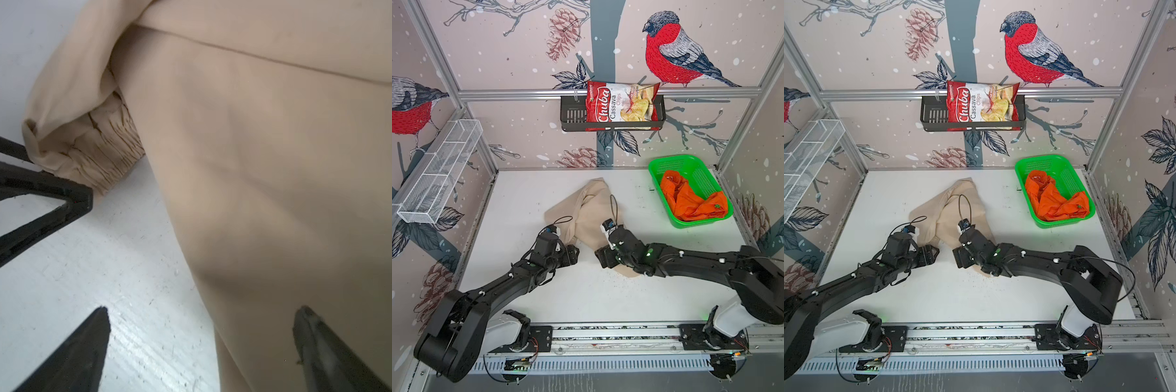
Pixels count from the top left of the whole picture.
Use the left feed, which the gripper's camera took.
Forward distance along the approach axis, fingertips to the gathered waistband at 111,147? Tell me briefly.
That'd be 12.2 cm.
In order to align with the gathered waistband at 111,147, should the arm translate left or right? Tell me briefly.
My answer: left.
wrist view, fingers at the gathered waistband at 111,147, up or down? Tell me briefly.
Shift up.
